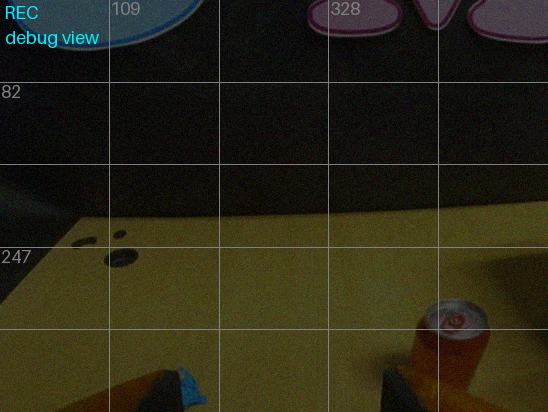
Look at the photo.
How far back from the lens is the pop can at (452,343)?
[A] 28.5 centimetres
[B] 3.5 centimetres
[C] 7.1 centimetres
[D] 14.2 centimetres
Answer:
A
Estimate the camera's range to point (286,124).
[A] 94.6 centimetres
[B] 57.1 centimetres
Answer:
B
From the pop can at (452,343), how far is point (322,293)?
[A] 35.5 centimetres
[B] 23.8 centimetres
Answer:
B
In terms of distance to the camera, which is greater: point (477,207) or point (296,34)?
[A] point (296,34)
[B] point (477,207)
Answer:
B
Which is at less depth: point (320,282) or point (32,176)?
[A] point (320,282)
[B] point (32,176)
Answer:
A
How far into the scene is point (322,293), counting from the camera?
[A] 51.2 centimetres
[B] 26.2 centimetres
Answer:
A
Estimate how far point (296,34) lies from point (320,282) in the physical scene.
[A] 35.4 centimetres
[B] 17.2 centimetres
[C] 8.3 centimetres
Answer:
A
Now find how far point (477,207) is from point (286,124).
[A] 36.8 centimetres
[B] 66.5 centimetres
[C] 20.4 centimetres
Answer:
A
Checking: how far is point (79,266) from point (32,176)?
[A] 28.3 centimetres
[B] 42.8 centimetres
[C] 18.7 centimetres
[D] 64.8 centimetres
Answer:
C
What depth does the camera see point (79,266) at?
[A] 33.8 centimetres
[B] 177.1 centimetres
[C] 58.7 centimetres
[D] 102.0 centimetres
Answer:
C
